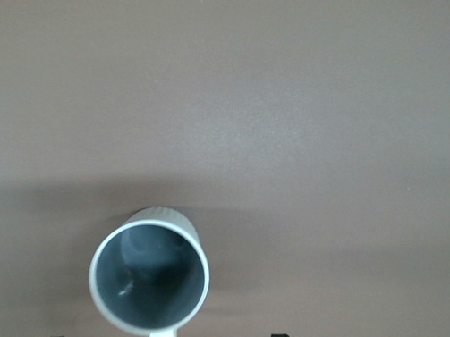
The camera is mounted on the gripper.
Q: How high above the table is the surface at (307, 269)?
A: Roughly 0.0 centimetres.
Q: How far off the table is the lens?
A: Roughly 32.1 centimetres.
